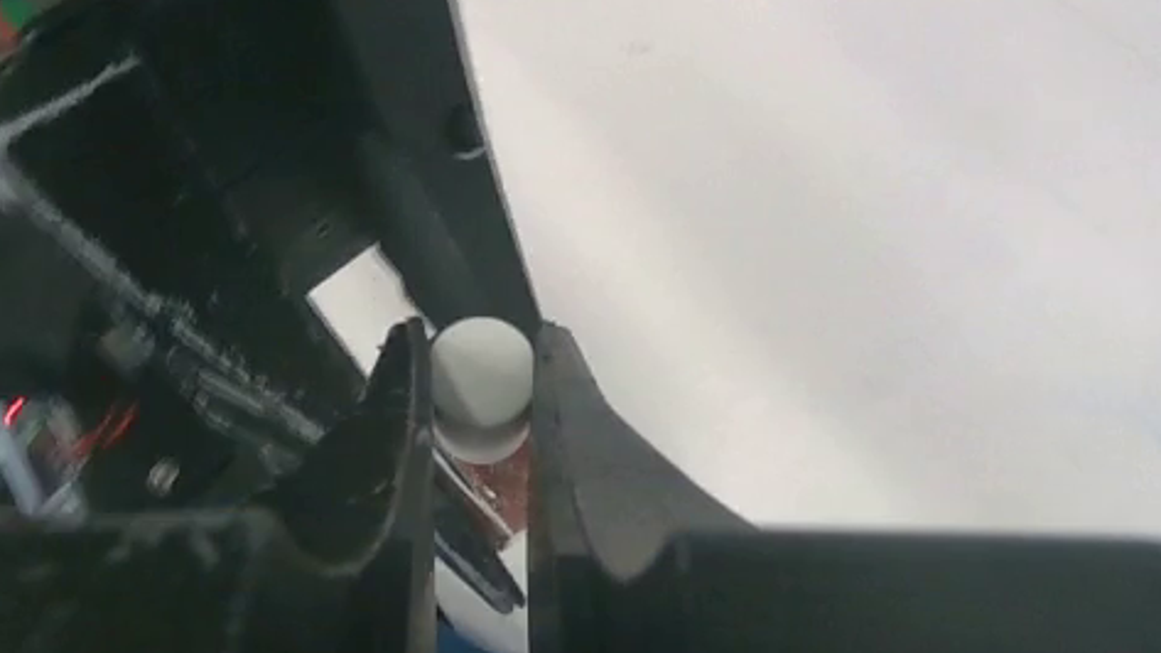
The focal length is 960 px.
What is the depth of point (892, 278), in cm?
46.6
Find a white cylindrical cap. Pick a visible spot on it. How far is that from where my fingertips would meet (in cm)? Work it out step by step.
Where the fingertips would meet: pixel (487, 344), depth ≈ 14.9 cm
White cylindrical cap: pixel (484, 364), depth ≈ 13.2 cm
Forward = object depth - fingertip depth = 13.2 - 14.9 = -1.7 cm
Right of the fingertips ≈ 0.0 cm
Down from the fingertips ≈ 0.1 cm
Total distance = √(forward² + right² + down²) = √((-1.7)² + 0.0² + 0.1²) = 1.7 cm
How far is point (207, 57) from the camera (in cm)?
14.1
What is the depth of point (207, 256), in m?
0.140
